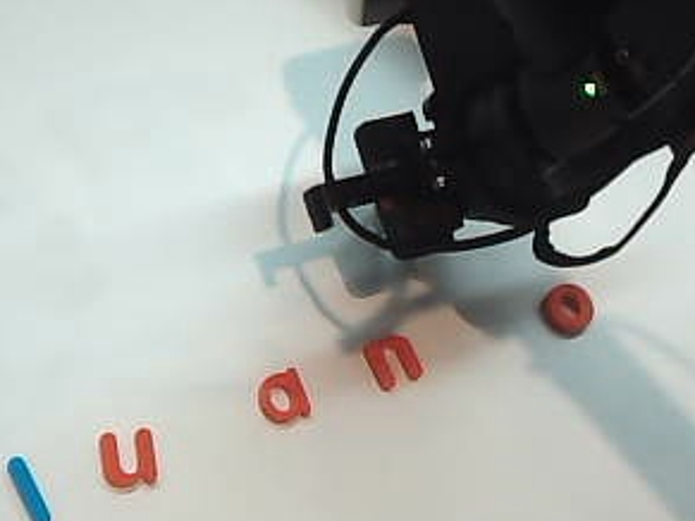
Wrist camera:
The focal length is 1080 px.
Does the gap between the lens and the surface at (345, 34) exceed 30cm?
yes
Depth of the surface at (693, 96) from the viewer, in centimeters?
Depth: 32.6cm.
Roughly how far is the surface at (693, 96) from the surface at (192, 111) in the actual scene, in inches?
Just about 10.9in.
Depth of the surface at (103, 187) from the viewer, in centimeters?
It's roughly 50.7cm from the lens.
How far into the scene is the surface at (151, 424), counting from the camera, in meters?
0.460m.
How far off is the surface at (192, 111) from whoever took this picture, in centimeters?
It's roughly 53.7cm from the lens.
